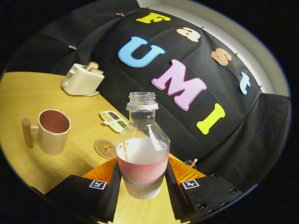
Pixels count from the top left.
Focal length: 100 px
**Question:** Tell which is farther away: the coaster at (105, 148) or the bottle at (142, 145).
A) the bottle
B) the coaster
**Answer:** B

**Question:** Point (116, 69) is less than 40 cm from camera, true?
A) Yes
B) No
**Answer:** B

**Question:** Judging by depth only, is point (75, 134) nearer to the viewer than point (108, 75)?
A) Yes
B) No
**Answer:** A

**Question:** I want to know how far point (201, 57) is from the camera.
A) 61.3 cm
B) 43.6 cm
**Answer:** A

